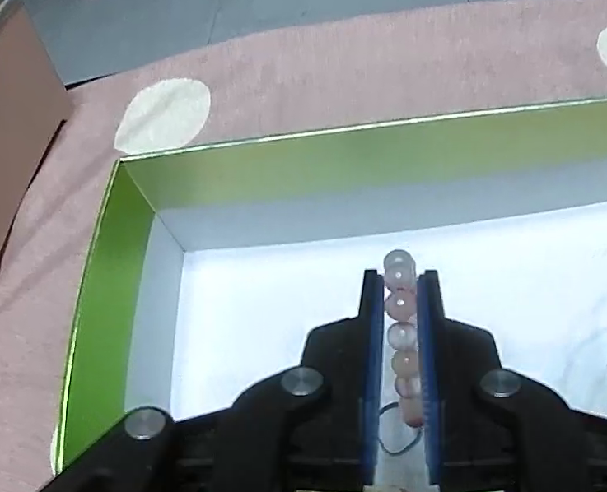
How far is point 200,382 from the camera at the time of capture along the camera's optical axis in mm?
217

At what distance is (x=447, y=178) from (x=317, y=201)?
55mm

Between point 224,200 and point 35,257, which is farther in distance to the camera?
point 35,257

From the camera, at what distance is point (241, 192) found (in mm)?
209

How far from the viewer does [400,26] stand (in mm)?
310

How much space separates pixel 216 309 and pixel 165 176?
6.8 centimetres

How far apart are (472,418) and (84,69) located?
4.396 feet

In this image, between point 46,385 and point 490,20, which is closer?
point 46,385

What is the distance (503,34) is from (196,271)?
241mm

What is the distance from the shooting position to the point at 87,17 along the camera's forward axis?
4.363 ft

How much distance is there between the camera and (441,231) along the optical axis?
0.750 ft

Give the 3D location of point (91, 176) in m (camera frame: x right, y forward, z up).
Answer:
(-0.136, 0.300, 0.038)

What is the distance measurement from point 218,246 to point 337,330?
0.495ft

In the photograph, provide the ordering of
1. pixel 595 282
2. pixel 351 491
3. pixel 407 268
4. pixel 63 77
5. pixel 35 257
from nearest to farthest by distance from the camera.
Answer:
pixel 351 491 < pixel 407 268 < pixel 595 282 < pixel 35 257 < pixel 63 77

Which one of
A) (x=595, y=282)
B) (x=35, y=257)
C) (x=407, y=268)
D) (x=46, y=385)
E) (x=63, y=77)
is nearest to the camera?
(x=407, y=268)

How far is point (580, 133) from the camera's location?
174 millimetres

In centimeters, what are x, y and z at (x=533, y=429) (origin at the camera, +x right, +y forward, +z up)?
(3.4, 6.9, -3.0)

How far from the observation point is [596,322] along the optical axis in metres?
0.190

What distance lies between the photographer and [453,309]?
0.210 m

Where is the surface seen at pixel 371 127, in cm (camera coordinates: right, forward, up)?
(2.4, 17.6, 4.2)

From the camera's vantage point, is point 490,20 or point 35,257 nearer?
point 35,257

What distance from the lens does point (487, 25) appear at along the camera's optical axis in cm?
29.9

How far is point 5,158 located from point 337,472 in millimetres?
297
